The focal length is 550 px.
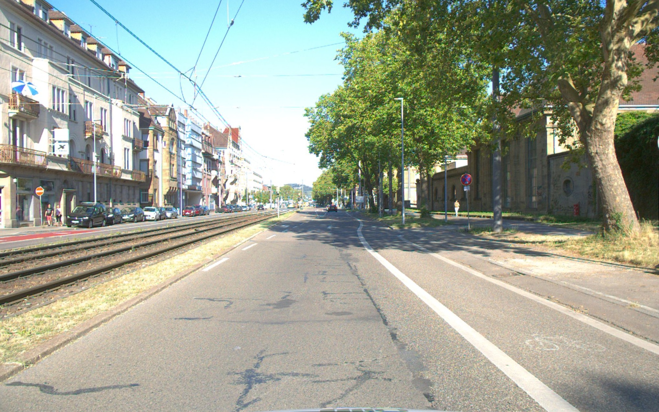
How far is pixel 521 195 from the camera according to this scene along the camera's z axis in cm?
4919

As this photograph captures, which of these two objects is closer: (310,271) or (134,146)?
(310,271)

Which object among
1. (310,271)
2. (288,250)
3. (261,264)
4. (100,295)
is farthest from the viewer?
(288,250)

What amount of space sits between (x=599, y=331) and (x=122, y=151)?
6189 cm

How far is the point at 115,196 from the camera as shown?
62.6 metres

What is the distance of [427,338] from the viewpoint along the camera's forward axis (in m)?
6.43

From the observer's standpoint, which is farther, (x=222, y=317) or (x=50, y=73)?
(x=50, y=73)

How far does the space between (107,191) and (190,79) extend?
39095mm

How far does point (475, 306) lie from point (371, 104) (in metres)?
39.4

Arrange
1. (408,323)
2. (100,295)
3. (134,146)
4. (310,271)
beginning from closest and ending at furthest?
(408,323), (100,295), (310,271), (134,146)

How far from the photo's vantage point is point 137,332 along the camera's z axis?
6.59 metres

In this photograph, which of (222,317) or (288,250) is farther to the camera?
(288,250)

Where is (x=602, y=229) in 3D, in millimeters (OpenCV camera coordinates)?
(7964, 774, 16504)

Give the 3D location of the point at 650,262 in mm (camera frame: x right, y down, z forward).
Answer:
(7337, 1319, 12863)

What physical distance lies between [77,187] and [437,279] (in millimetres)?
48202

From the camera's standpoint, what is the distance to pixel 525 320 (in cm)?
765

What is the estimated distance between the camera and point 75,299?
8.66 meters

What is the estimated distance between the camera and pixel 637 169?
1214 inches

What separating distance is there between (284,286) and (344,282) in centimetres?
129

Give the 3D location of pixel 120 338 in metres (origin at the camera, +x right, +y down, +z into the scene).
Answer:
(-2.45, 1.48, 6.34)

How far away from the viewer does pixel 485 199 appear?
5844 centimetres

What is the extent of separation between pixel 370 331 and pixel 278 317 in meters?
1.40

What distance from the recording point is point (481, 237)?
24535mm
